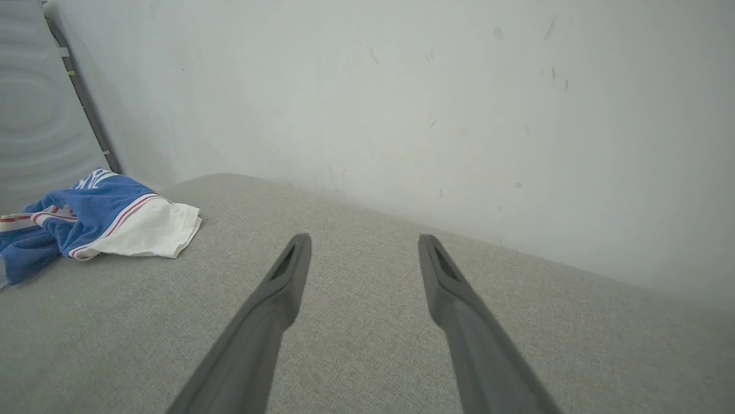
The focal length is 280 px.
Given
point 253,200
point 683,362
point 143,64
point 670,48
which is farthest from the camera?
point 143,64

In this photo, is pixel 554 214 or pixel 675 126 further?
pixel 554 214

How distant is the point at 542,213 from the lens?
44.9 cm

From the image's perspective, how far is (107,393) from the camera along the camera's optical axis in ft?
0.676

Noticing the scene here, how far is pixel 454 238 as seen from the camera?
1.285ft

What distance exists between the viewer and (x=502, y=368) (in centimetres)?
6.2

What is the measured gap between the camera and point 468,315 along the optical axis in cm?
7.5

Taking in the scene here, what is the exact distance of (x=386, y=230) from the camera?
0.406 metres

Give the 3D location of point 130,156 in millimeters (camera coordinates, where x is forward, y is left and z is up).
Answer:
(1374, 1183, 357)

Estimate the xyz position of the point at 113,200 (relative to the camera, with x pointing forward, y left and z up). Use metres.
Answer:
(0.391, 0.362, 0.039)

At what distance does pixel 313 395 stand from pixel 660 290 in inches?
20.32

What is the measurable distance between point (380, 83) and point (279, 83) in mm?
264

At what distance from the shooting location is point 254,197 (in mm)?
511

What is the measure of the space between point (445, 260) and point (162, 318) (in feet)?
0.934

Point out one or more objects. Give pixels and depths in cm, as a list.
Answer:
- garment (103, 216): 37.9 cm

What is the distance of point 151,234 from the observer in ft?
1.196

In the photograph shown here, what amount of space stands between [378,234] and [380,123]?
0.834 feet

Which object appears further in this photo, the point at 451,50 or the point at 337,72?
the point at 337,72
